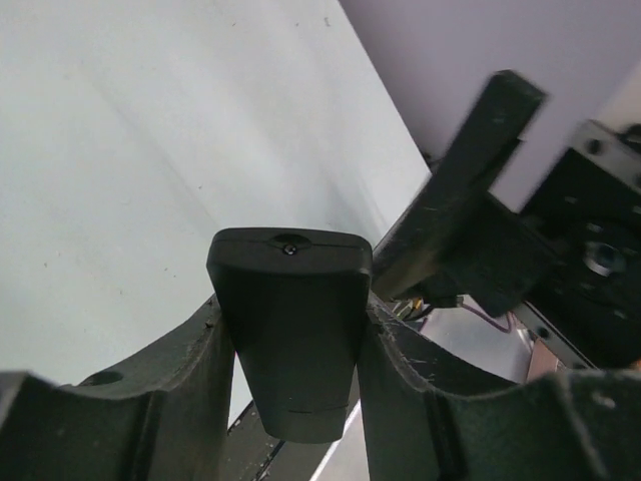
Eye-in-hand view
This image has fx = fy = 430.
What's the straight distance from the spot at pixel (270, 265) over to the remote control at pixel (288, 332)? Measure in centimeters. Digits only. 2.3
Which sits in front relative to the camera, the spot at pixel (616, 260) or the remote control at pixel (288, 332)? remote control at pixel (288, 332)
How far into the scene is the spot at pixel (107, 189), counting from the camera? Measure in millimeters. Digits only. 401
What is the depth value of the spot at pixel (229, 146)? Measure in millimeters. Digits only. 504
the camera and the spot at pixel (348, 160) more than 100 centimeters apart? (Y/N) N
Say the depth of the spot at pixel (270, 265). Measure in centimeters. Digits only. 9.4
